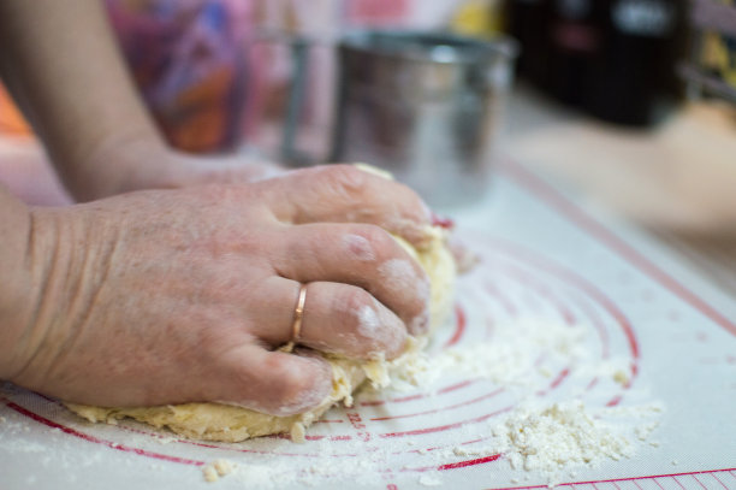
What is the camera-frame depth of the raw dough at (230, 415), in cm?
38.4
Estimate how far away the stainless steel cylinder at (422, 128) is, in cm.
58.7
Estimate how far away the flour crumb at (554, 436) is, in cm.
38.9
